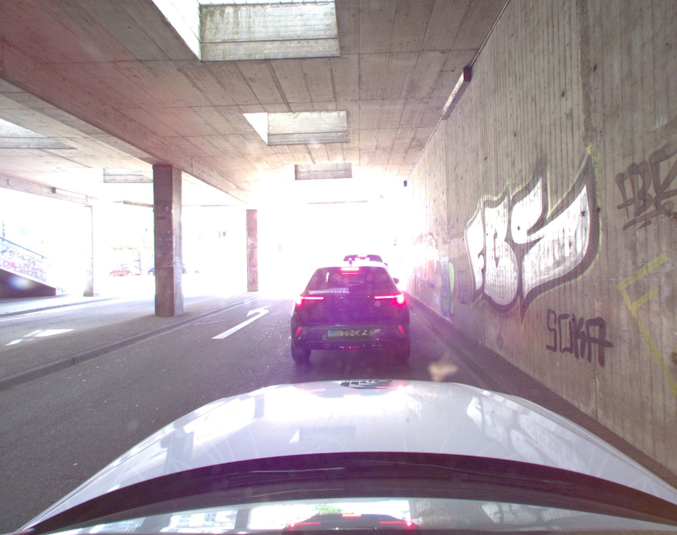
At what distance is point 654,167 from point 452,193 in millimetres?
4861

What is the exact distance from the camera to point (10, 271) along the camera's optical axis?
1471cm

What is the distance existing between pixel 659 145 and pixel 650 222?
1.70 ft

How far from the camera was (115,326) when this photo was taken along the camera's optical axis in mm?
7741

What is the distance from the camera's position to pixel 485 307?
16.7 feet

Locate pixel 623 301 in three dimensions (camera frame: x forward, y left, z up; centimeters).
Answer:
(232, -224, -26)

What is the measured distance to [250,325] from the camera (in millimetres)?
8036

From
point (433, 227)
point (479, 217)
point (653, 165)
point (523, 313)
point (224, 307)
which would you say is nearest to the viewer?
point (653, 165)

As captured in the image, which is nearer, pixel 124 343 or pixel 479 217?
pixel 479 217

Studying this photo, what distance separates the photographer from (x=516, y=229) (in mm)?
3982

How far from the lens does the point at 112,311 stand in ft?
36.3

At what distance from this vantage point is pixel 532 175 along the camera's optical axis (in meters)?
3.55

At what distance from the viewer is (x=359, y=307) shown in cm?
437

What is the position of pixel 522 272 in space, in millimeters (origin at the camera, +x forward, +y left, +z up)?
(3857, -2353, -59)

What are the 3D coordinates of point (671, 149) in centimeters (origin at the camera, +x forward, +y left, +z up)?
(190, -220, 77)

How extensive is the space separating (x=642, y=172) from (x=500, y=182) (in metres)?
2.39

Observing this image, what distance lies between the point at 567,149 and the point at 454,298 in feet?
14.0

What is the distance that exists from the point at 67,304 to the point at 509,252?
55.3 ft

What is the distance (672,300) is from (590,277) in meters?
0.75

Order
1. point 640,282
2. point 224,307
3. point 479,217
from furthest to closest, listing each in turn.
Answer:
point 224,307 > point 479,217 > point 640,282

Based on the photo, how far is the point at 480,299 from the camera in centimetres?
530

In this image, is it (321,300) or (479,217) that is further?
(479,217)

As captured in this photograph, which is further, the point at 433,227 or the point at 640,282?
the point at 433,227
